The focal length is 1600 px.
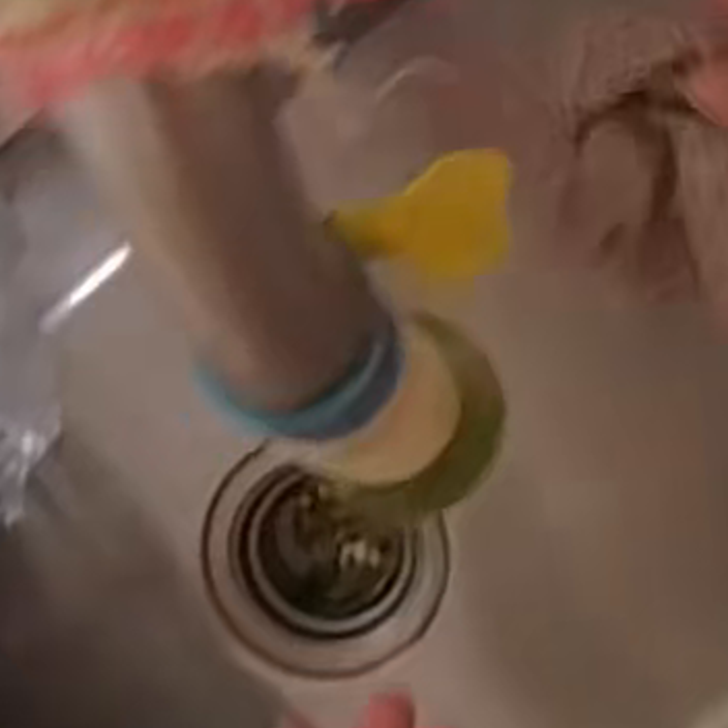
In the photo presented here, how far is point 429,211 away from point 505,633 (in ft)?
2.106

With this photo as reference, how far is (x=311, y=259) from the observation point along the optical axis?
0.658 feet

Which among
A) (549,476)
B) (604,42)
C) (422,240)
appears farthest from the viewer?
(549,476)

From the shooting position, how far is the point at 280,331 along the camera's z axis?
0.200 m

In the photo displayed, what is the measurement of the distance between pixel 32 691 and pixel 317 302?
0.759 metres

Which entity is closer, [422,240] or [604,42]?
[422,240]

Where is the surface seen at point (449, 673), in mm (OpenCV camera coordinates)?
(44, 161, 845)

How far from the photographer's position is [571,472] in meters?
0.824

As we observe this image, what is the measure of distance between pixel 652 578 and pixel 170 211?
2.231ft

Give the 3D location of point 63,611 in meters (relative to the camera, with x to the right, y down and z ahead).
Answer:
(-0.168, 0.138, 0.891)

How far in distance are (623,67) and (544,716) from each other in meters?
0.486

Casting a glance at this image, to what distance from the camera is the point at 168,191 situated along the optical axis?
0.578 ft

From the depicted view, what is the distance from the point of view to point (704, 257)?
0.450 m

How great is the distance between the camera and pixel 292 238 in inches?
7.63

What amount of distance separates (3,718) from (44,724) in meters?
0.033

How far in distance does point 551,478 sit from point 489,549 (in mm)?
49

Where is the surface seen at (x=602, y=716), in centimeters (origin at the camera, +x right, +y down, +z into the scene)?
(12.3, 18.1, 84.3)

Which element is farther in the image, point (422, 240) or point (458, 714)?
point (458, 714)

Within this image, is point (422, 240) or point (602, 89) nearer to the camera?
point (422, 240)

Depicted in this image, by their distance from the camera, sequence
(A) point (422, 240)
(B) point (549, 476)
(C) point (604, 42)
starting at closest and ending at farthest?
(A) point (422, 240) < (C) point (604, 42) < (B) point (549, 476)

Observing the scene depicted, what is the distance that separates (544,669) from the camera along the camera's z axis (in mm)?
846

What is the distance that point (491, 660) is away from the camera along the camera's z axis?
84.7cm

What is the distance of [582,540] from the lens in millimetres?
829
